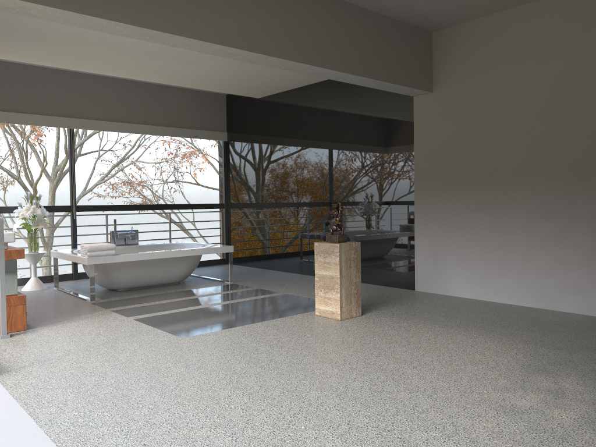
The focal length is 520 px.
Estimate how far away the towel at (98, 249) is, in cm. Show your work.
Edge pixels: (80, 250), (115, 248)
Real size ≈ 40.0 cm
Size in the image = √((115 - 80)² + (250 - 248)²) = 35 px
Depth = focal length · real size / size in the image = 520 · 40.0 / 35 = 594.3 cm
